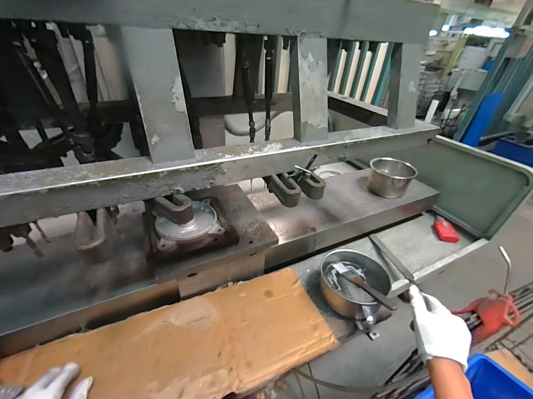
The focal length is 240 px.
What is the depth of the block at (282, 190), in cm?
37.8
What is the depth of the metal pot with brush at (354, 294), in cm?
53.1
